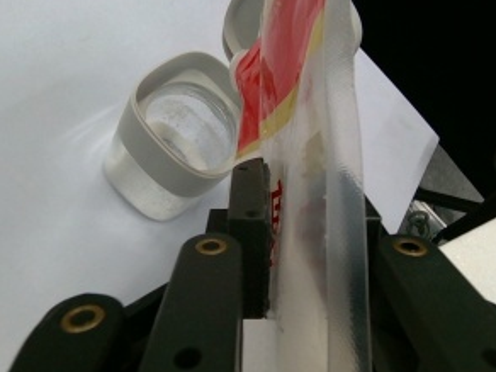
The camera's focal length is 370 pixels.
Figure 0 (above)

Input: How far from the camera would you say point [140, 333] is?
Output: 6.9 centimetres.
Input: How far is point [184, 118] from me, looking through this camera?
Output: 28.5 centimetres.
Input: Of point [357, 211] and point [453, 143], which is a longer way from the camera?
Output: Point [453, 143].
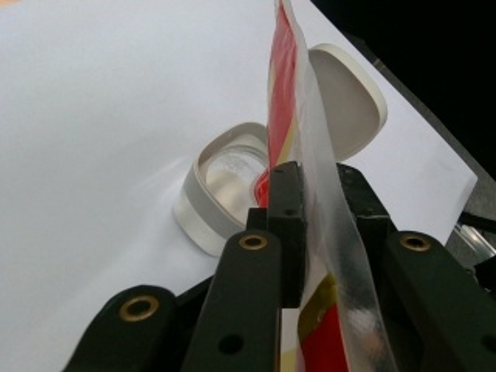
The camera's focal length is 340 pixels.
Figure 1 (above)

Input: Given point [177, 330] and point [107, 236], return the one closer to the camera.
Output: Point [177, 330].
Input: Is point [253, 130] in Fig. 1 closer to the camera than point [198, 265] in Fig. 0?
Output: No.
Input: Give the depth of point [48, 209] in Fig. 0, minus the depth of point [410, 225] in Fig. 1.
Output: -14.3 centimetres.
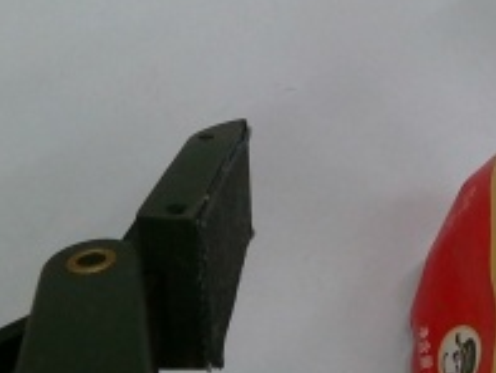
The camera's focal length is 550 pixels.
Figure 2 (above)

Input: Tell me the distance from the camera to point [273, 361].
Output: 20.5 centimetres.
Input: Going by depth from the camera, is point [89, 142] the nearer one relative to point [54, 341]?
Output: No.
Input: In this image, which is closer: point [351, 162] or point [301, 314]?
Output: Point [301, 314].
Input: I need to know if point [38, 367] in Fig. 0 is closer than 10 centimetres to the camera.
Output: Yes.
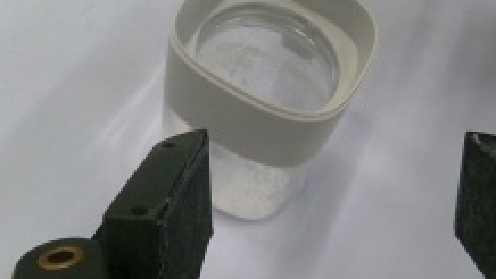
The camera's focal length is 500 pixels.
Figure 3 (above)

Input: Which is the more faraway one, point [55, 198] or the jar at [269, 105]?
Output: Point [55, 198].
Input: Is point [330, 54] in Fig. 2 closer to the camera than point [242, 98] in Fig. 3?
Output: No.
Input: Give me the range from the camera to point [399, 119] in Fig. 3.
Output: 31.1 centimetres.
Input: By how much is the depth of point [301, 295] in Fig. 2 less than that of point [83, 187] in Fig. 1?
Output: 8.0 centimetres.
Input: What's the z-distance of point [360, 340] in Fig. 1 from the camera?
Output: 6.6 centimetres.
